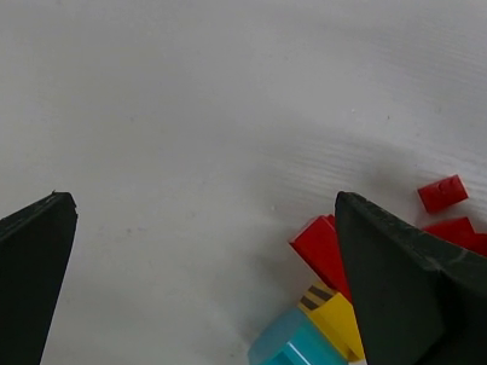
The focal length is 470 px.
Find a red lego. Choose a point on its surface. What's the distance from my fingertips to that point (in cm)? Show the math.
Where the fingertips would meet: pixel (201, 202), depth: about 14.9 cm
Red lego: pixel (446, 192), depth: about 28.4 cm
Forward = object depth - fingertip depth = 28.4 - 14.9 = 13.5 cm
Right of the fingertips: about 14.3 cm
Down from the fingertips: about 0.9 cm
Straight-line distance = sqrt(forward^2 + right^2 + down^2) = sqrt(13.5^2 + 14.3^2 + 0.9^2) = 19.7 cm
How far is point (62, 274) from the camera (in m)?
0.140
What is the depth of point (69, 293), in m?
0.284
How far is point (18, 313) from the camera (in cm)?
11.0
